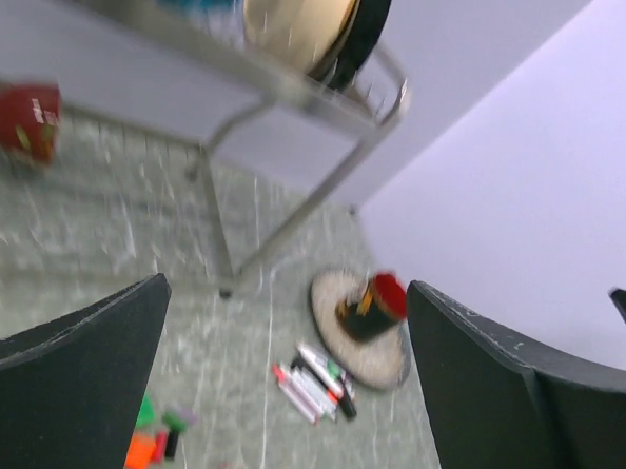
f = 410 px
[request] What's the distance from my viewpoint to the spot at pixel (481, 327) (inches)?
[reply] Estimated at 3.9 in.
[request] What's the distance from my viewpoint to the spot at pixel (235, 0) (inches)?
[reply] Estimated at 14.7 in.
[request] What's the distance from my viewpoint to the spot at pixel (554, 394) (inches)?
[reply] Estimated at 2.5 in.
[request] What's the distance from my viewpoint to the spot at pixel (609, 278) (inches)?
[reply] Estimated at 29.7 in.
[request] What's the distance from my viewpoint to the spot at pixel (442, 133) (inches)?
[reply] Estimated at 41.3 in.
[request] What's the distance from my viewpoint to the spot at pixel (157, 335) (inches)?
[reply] Estimated at 5.5 in.
